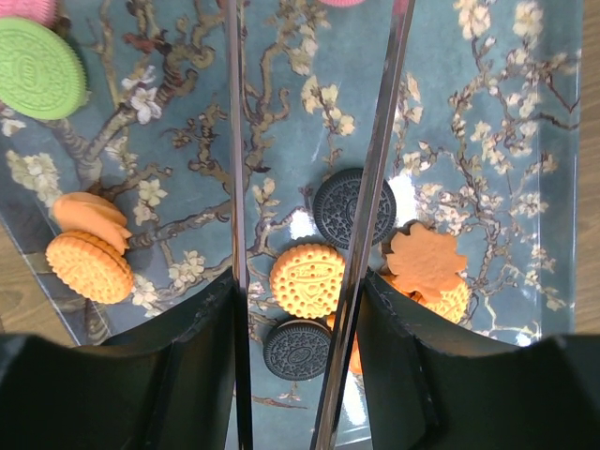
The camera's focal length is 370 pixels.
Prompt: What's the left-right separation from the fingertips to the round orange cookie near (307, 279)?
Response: Looks like 0.5 centimetres to the right.

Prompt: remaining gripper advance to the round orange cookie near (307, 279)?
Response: 3.1 centimetres from the fingertips.

